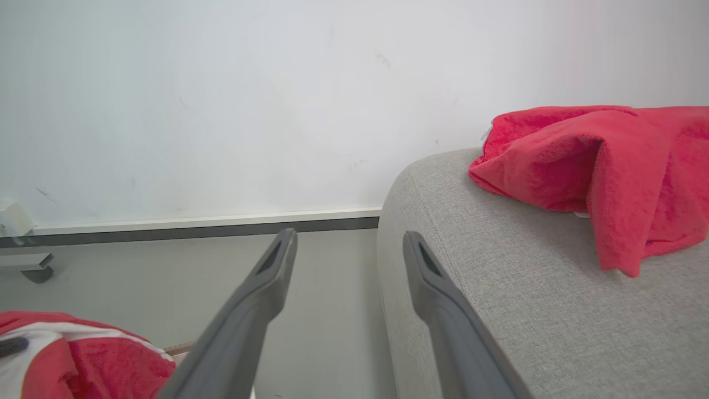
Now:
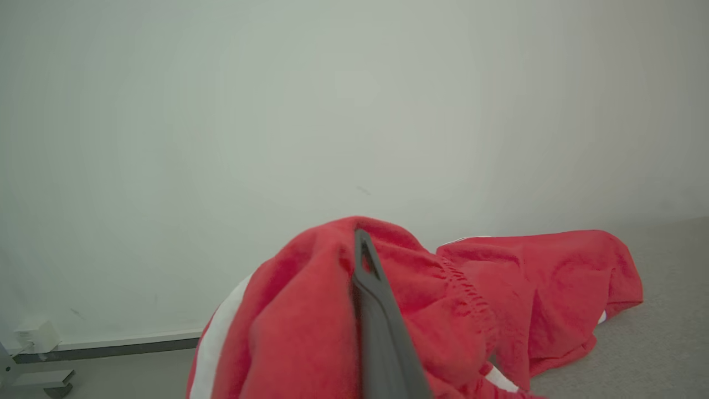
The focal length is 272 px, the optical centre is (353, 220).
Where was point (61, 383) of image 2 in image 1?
[38, 266]
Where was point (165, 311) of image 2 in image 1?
[147, 196]
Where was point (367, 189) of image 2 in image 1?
[389, 59]
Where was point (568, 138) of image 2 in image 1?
[637, 25]
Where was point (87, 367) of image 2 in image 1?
[68, 253]
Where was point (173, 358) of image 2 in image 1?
[160, 247]
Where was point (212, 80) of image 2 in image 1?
out of view
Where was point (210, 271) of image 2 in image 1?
[195, 152]
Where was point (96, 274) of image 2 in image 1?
[61, 148]
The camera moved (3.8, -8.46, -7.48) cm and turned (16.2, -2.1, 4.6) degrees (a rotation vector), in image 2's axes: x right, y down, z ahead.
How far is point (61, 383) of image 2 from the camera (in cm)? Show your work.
In image 1: (38, 266)
Lens distortion: too large to triangulate
Depth ≈ 65.2 cm
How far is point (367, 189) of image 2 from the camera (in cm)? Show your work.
In image 1: (389, 59)
Lens distortion: small
Corrected for the turn = (389, 59) rotated by (-16.2, 2.1, -4.6) degrees = (386, 147)
Shift in y = 147 - 189 = -42 px
Pixels from centre = 147 - 220 = -73 px
Depth = (focal length · move down - pixels from centre · move ahead) / shift = (272 · (-8.46) - (-73) · (-7.48)) / (-42) = (-2301.12 - 546.04) / (-42) = -2847.16 / (-42) = 67.8 cm
